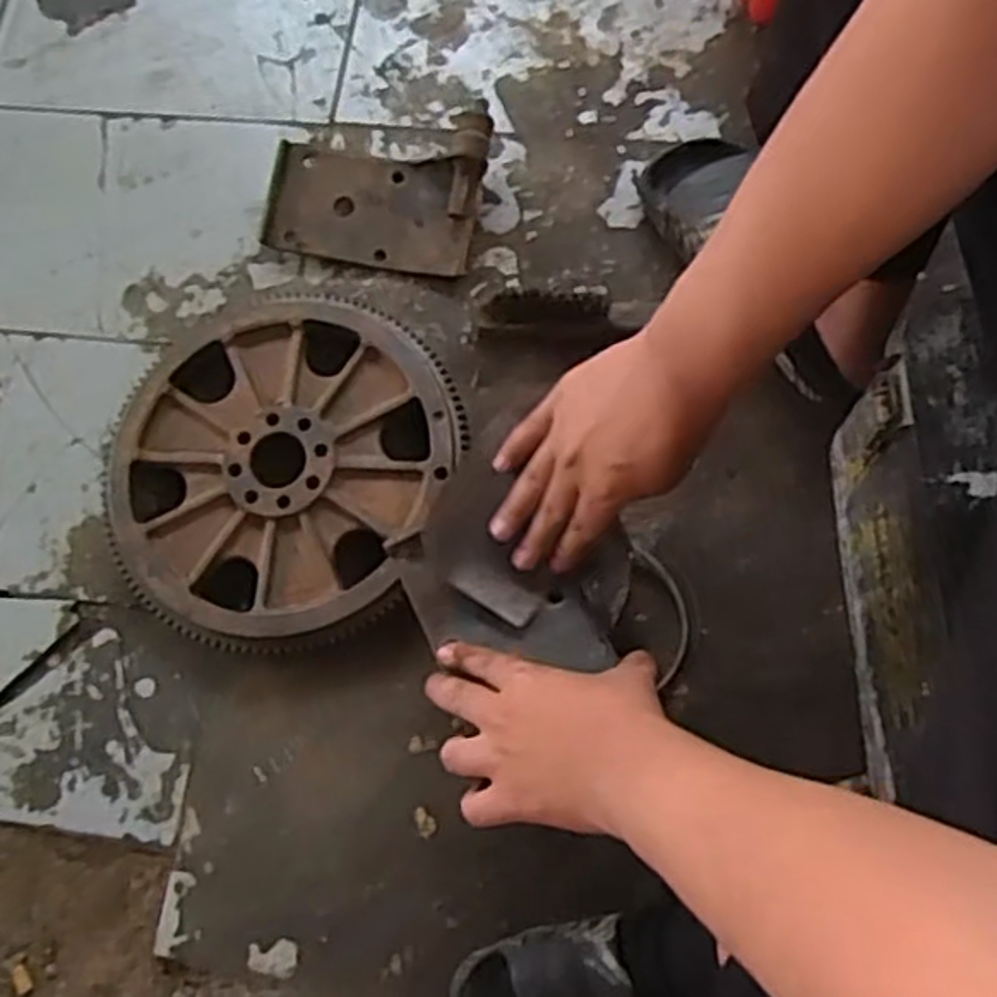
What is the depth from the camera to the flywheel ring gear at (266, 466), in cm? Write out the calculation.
Edge pixels: (293, 283), (291, 648)
Real size across the line of sight ≈ 31.7 cm
Size in the image = √((293 − 291)² + (648 − 283)²) = 365 px
Focal length ≈ 990 px
Depth = focal length × real size ÷ size in the image = 990 × 31.7 ÷ 365 = 86.0 cm
